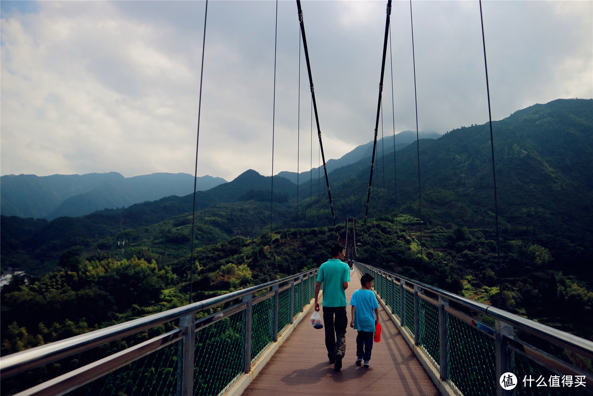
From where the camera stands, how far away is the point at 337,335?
369 cm

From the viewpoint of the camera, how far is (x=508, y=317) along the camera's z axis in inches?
73.3

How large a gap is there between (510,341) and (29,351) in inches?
85.6

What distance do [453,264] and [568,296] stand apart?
1170 centimetres

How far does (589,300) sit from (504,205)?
33.4 meters

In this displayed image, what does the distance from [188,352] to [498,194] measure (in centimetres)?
7805

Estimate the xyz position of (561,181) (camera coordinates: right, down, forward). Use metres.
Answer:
(48.21, -2.94, 66.12)

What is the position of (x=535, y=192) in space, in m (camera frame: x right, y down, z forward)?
(43.18, -1.04, 65.75)

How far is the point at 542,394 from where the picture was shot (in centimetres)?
224

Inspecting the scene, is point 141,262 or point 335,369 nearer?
point 335,369

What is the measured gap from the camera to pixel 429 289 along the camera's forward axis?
12.2ft

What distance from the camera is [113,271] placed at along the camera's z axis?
47531mm

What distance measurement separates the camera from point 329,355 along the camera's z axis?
3.83m

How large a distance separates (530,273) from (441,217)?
89.3 ft

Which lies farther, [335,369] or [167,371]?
[335,369]

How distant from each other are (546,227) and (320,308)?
6079 centimetres

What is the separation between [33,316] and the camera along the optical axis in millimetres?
36938

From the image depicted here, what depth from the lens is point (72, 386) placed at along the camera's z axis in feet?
4.02

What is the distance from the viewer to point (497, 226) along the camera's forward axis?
4.17m

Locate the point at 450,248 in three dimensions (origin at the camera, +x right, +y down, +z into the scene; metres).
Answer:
(22.26, 7.26, 52.62)

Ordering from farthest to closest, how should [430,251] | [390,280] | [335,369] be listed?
[430,251], [390,280], [335,369]

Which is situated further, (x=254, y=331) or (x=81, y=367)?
(x=254, y=331)

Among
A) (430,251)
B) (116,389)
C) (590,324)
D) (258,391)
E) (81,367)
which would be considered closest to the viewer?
(81,367)
